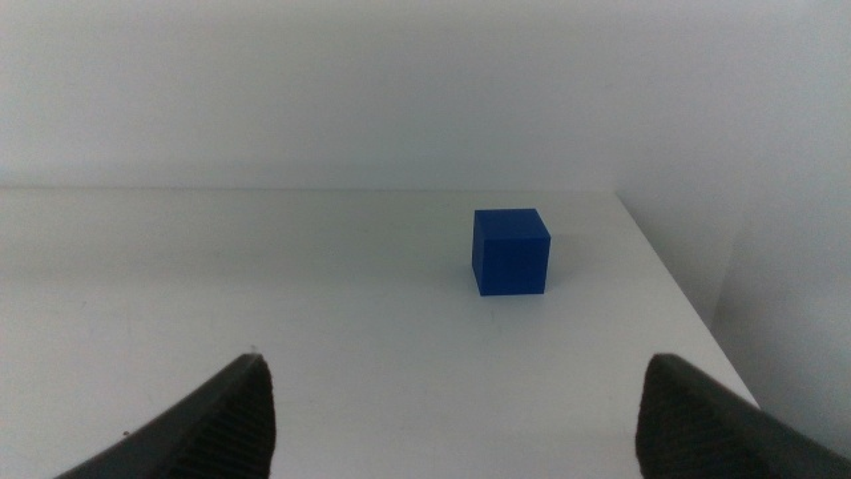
jaw tip to the blue cube distance (mm) = 338
